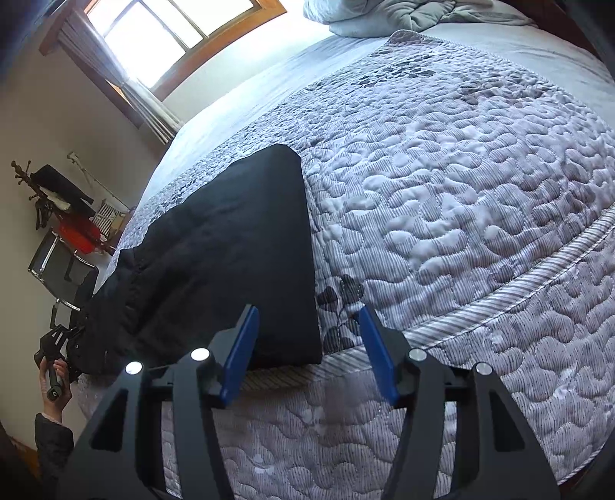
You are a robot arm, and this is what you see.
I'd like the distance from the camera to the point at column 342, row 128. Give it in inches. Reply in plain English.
About 10.9 in from the camera.
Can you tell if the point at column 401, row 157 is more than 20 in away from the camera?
no
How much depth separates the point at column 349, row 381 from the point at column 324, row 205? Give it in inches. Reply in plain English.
About 3.1 in.
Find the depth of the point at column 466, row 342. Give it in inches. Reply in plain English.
I'd estimate 4.5 in.
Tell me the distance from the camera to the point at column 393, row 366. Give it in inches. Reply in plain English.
2.8 in.
